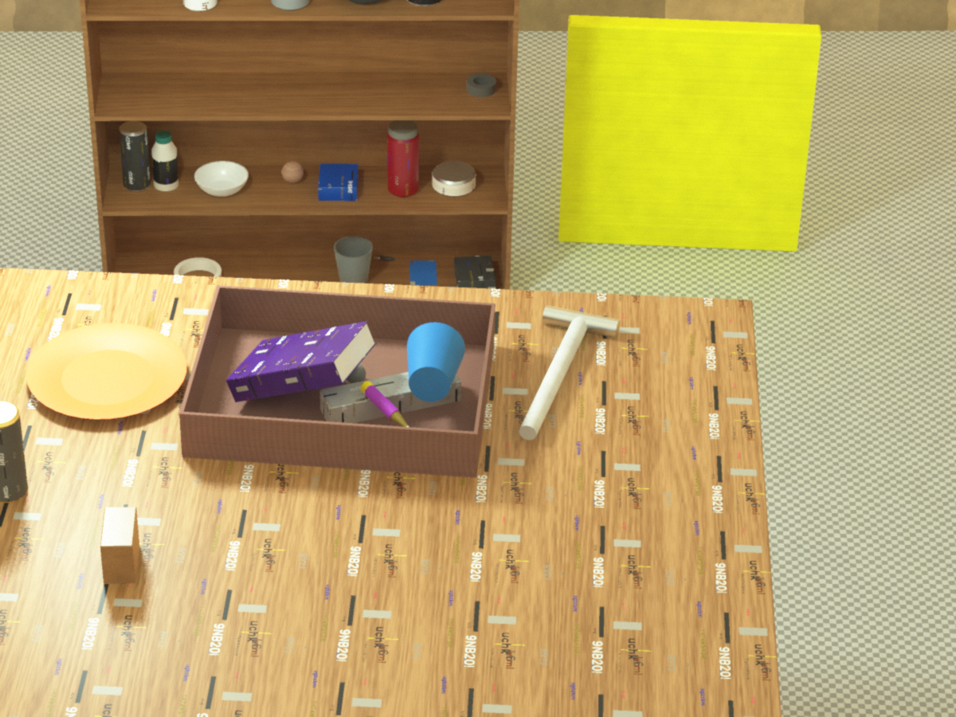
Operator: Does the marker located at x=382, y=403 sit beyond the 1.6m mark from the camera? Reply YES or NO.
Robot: YES.
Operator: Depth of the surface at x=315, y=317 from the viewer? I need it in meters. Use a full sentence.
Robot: The camera's distance to the surface at x=315, y=317 comes out to 3.63m.
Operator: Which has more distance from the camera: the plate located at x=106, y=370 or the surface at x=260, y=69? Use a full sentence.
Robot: Of the surface at x=260, y=69 and the plate located at x=106, y=370, the one with the larger depth is the surface at x=260, y=69.
